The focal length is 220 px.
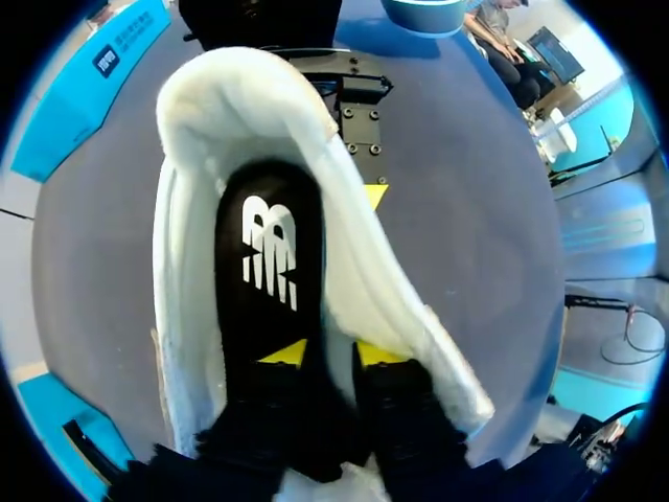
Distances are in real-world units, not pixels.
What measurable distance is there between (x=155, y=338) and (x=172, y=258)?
13.1 centimetres

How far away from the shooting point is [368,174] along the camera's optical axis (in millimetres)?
99

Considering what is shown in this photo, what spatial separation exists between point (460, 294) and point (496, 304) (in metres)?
0.049

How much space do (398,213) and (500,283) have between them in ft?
0.402

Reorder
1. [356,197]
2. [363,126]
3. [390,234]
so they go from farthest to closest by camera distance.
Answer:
[390,234] > [363,126] > [356,197]

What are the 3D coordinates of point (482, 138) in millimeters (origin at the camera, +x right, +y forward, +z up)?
(164, 176, 129)

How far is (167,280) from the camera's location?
6.5 centimetres

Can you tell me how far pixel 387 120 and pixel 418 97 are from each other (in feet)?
0.194

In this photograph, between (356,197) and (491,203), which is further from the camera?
(491,203)

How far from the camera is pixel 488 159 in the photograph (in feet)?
0.571

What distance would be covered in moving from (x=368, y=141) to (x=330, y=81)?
39 millimetres

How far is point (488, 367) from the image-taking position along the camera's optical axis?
0.157 metres

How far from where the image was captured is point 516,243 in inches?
6.67

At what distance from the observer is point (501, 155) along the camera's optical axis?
0.177 meters

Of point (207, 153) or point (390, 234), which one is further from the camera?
point (390, 234)

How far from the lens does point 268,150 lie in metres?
0.092

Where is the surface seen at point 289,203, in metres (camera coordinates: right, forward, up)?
(-0.023, 0.111, 0.027)

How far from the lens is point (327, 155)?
6.3 cm

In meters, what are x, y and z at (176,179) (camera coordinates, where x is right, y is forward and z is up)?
(-0.059, 0.064, 0.029)

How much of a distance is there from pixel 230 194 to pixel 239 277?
0.144 ft

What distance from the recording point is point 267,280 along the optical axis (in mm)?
111

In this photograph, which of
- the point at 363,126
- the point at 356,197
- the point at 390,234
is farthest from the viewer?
the point at 390,234

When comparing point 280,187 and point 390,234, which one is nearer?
point 280,187
